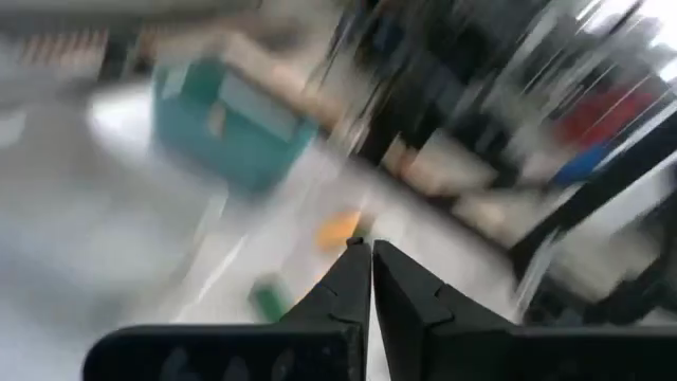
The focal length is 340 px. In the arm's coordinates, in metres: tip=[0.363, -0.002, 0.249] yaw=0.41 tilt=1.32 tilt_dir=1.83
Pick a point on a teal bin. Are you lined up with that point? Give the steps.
Teal bin: at (215, 135)
Spot straight below the gripper: below the picture
Gap right in the picture ~ -0.090 m
Gap up in the picture ~ 0.316 m
Picture right, in the arm's axes = (cos(yaw), sin(yaw)) = (cos(0.41), sin(0.41)) = (0.917, 0.399)
Picture up, in the arm's axes = (-sin(yaw), cos(yaw)) = (-0.399, 0.917)
Move = gap right * picture right + gap up * picture up = -0.090 * (0.917, 0.399) + 0.316 * (-0.399, 0.917) = (-0.209, 0.254) m
Target = tip + move = (0.363, -0.002) + (-0.209, 0.254) = (0.154, 0.252) m
Length of the move = sqrt((-0.209)**2 + 0.254**2) = 0.329 m
Lined up (within 0.02 m)? 0.329 >= 0.02, so no
